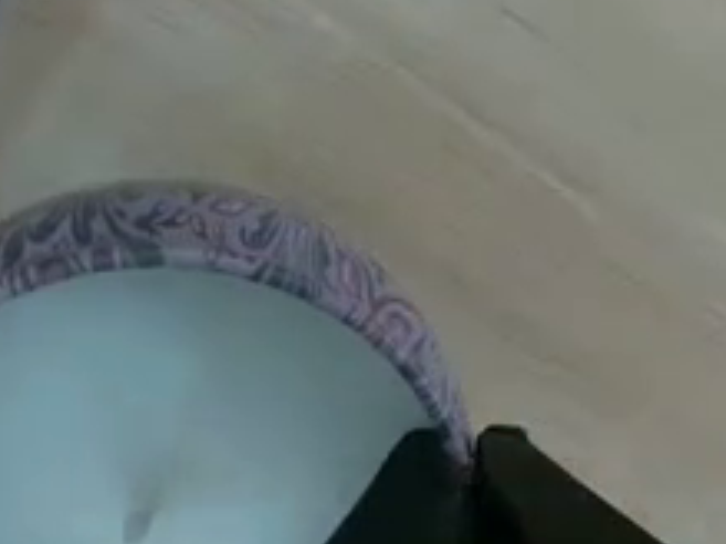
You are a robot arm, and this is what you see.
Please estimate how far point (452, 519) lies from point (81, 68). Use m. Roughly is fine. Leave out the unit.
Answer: 0.21
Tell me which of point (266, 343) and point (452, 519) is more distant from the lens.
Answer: point (266, 343)
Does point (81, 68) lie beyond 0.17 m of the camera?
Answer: yep
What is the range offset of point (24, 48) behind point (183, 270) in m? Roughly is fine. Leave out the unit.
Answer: 0.15
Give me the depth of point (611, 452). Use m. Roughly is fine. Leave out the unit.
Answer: 0.29
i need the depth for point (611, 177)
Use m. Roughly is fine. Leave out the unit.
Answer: 0.29
